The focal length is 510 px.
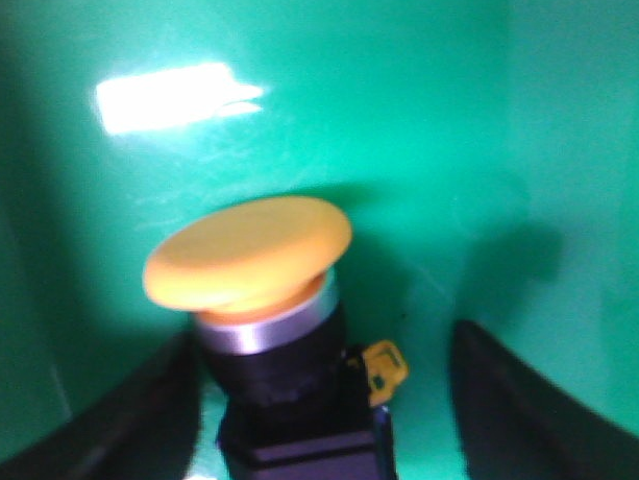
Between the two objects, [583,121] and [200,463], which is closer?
[583,121]

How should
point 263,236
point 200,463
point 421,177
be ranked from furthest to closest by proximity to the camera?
point 200,463
point 421,177
point 263,236

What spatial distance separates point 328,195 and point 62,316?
0.233 ft

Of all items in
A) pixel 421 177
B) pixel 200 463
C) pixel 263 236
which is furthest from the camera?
pixel 200 463

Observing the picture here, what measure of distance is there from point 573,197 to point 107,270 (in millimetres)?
109

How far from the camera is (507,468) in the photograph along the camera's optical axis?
0.089 meters

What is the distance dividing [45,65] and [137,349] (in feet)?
0.224

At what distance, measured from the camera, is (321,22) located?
0.349 ft

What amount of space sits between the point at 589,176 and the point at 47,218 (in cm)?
12.3

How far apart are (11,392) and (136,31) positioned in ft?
0.276

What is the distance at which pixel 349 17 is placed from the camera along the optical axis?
0.106m

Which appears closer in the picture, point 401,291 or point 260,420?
point 260,420

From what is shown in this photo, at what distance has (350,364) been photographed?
0.378ft

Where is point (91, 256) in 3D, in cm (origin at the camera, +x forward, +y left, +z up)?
(12.1, 5.3, -0.4)

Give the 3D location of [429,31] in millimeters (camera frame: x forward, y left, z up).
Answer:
(106, -23, 43)

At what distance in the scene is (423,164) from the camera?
11.4 centimetres

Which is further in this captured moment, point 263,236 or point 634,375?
point 634,375

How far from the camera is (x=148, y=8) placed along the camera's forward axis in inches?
4.15

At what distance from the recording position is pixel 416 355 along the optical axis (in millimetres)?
129

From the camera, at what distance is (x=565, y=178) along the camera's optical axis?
4.56 inches

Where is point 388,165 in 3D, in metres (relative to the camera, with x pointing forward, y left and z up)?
(0.114, -0.015, 0.017)

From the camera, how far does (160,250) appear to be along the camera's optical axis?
0.097 meters

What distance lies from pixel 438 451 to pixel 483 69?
9.7 centimetres
